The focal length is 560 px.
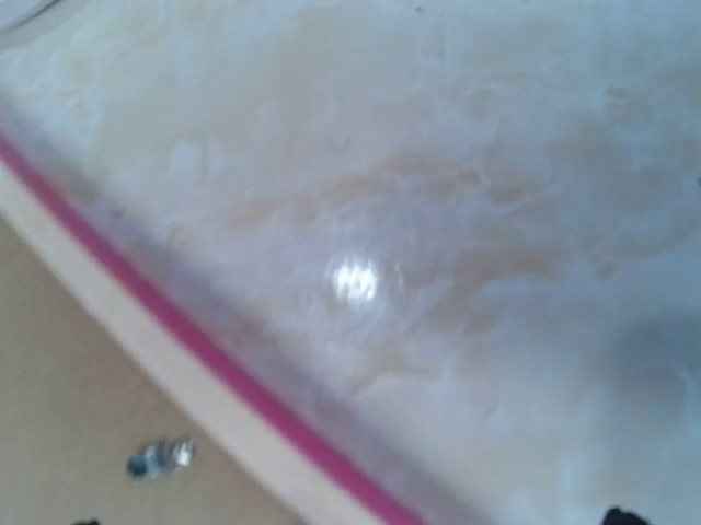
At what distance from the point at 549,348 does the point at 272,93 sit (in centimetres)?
12.2

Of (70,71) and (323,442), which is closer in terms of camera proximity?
(323,442)

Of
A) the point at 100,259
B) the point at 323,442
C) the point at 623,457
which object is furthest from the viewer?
the point at 100,259

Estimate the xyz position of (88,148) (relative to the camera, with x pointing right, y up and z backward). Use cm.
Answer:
(-10.1, 4.5, -20.5)

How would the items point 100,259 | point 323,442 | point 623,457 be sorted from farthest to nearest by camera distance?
point 100,259 → point 323,442 → point 623,457

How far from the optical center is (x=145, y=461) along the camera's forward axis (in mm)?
169

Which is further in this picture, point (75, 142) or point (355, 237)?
point (75, 142)

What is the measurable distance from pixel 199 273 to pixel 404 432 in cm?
8.4

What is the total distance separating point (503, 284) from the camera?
0.16 metres

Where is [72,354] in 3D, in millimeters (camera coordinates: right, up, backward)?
(-95, -32, -182)

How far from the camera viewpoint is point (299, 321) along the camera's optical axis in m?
0.17

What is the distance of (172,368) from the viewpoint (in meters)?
0.17

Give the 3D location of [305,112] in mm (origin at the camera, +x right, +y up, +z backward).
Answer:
(-13, 50, -182)

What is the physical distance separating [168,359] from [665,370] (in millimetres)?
150

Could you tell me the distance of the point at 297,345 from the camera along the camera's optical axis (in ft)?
0.56

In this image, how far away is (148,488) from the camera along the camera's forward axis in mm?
167

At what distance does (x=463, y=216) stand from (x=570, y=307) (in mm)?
41

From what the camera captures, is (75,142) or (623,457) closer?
(623,457)

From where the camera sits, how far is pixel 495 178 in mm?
162

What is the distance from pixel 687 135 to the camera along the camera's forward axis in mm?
148

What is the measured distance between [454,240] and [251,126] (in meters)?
0.08

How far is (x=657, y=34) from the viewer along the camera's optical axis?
0.506 feet

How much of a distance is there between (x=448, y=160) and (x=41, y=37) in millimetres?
191
